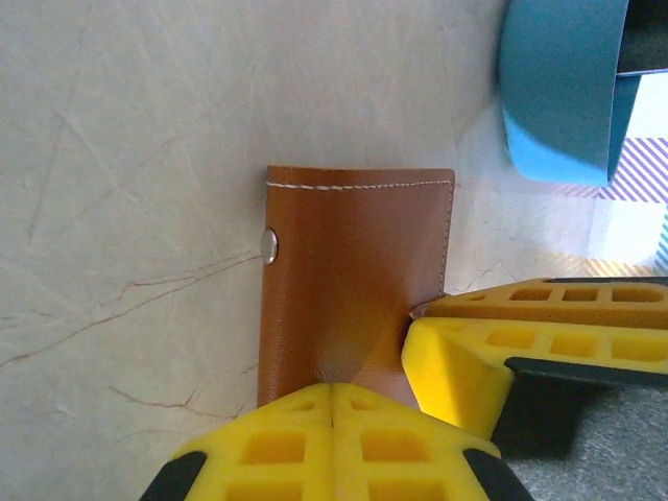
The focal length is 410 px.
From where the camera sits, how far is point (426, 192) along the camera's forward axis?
0.114 meters

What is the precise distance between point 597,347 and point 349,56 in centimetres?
8.4

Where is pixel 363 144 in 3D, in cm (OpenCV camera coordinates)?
(1.0, -2.9, 10.9)

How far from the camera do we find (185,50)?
6.6 centimetres

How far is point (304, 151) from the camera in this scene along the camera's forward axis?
0.302 ft

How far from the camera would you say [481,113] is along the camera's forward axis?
171mm

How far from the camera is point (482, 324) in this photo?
0.331 ft

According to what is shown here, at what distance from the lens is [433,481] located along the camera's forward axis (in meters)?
0.057

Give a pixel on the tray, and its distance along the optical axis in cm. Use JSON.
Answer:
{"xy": [564, 85], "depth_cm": 15.5}

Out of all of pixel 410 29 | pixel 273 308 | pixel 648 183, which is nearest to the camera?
pixel 273 308

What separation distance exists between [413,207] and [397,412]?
0.180 feet

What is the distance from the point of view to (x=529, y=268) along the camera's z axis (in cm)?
29.3

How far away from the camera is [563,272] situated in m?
0.421

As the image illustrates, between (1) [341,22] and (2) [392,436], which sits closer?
(2) [392,436]

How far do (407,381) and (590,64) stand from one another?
13.0 cm

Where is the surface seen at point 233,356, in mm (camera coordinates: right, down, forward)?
(-20, 22, 86)

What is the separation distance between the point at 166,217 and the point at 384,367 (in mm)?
71

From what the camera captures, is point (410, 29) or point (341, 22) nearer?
point (341, 22)
